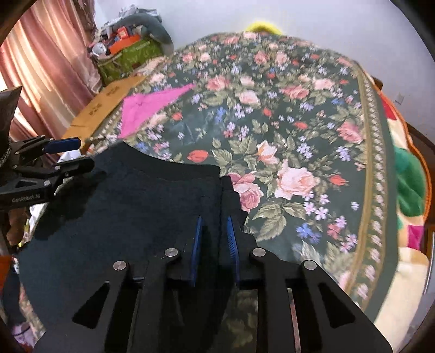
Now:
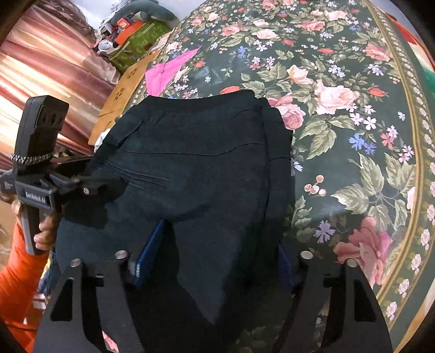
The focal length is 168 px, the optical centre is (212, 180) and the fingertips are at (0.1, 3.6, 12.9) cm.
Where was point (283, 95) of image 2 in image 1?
[247, 172]
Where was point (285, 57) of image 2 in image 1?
[259, 130]
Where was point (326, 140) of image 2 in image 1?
[276, 226]
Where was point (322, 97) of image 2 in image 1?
[284, 178]
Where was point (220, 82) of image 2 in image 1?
[192, 143]
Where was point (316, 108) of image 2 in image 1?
[274, 190]
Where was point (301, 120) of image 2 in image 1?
[258, 201]
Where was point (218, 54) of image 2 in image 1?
[198, 110]
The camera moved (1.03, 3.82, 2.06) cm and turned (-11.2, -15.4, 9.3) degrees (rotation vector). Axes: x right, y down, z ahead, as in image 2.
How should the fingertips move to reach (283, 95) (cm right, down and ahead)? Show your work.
In image 1: (247, 172)
Lens distortion: too large to triangulate
Depth ≈ 16.3 cm
Right of the camera ≈ 8.1 cm
Down from the camera ≈ -9.8 cm
From the fingertips = (right, down, depth) − fingertips = (8.1, -9.8, 16.3) − (0.1, 3.6, 12.9) = (8.0, -13.4, 3.4) cm
Between the fingers? no
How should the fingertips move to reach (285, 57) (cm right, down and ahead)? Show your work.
In image 1: (259, 130)
Lens distortion: too large to triangulate
Depth ≈ 16.9 cm
Right of the camera ≈ 10.0 cm
Down from the camera ≈ -16.9 cm
From the fingertips = (right, down, depth) − fingertips = (10.0, -16.9, 16.9) − (0.1, 3.6, 12.9) = (9.9, -20.5, 4.0) cm
Between the fingers? no
